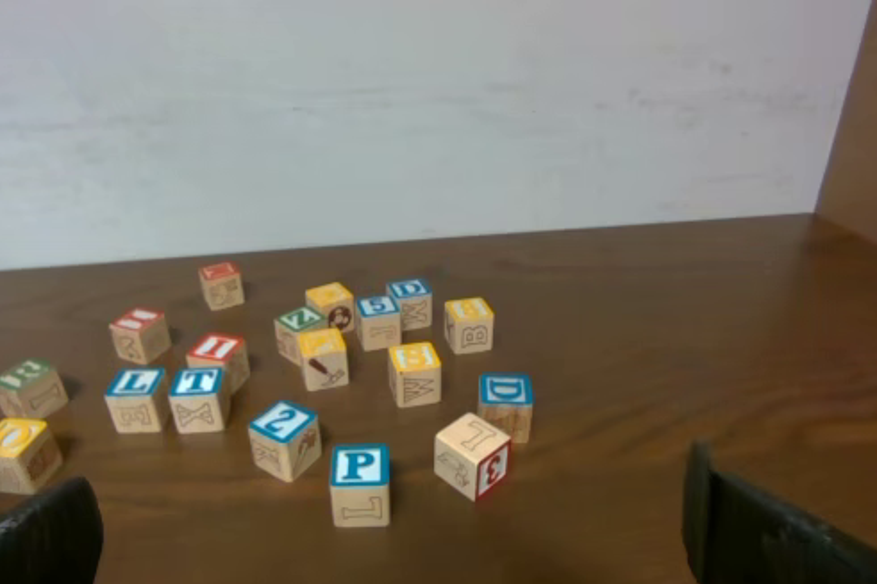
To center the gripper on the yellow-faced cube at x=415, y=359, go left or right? right
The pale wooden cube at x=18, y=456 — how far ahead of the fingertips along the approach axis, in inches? 7.1in
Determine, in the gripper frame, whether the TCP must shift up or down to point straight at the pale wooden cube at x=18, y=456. down
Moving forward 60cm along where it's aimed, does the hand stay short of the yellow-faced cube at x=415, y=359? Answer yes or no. no
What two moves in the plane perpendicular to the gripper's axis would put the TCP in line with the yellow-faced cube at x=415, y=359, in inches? 0.6in to the right, 4.4in down
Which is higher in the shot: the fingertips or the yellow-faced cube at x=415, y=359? the yellow-faced cube at x=415, y=359
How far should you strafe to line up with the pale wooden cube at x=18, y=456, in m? 0.202m to the left
